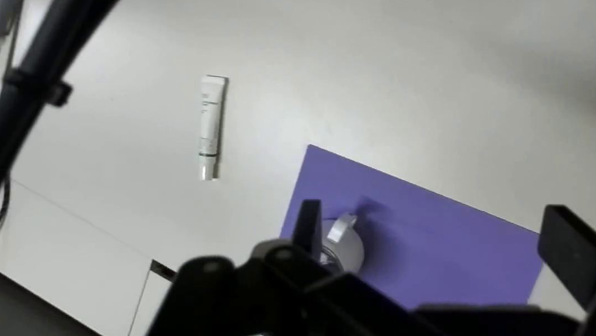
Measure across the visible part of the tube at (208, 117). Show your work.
Physical span ≈ 14.6 cm
Endpoints: (201, 179), (214, 76)
Apparent span = √((214 - 201)² + (179 - 76)²) = 104 px
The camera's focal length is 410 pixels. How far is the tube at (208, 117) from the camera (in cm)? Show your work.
Depth = focal length · physical span / apparent span = 410 · 14.6 / 104 = 57.6 cm
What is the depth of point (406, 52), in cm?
49.8
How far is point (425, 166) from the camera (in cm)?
51.2
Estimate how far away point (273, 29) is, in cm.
53.4
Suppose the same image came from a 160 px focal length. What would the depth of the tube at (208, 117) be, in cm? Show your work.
Depth = focal length · physical span / apparent span = 160 · 14.6 / 104 = 22.5 cm
